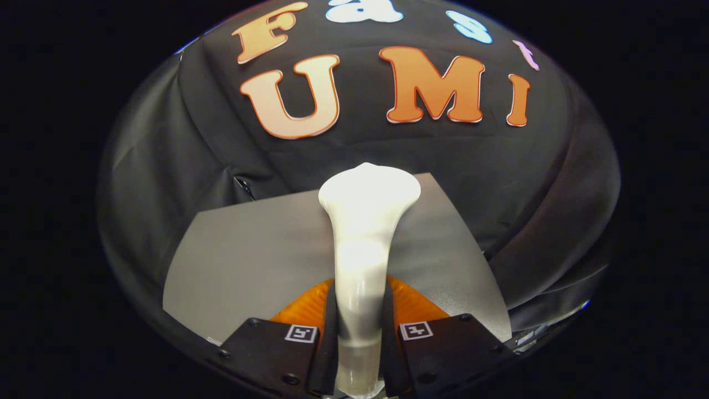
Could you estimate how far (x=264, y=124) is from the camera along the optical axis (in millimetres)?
538

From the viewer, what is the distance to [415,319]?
0.236 ft

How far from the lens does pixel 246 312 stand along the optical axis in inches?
4.57

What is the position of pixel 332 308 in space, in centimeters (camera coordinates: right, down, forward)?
(-1.7, 7.6, 9.0)

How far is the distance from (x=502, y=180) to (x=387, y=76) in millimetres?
677

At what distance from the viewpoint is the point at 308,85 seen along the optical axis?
449 millimetres

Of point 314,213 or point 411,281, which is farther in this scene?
point 314,213

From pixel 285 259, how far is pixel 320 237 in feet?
0.157

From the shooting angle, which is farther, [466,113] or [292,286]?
[466,113]

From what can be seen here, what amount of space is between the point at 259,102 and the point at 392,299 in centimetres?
71.6

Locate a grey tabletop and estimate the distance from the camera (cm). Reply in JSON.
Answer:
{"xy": [243, 250], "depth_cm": 18.0}

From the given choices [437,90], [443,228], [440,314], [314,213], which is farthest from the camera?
[437,90]

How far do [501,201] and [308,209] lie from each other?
2.956 ft

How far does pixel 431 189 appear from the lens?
227 millimetres

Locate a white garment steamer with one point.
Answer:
(363,238)

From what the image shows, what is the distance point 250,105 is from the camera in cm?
46.3

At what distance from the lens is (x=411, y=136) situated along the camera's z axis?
21.41 inches

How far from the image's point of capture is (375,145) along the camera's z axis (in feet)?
1.918

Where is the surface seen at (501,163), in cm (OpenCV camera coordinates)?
(59.3, -18.6, 54.8)
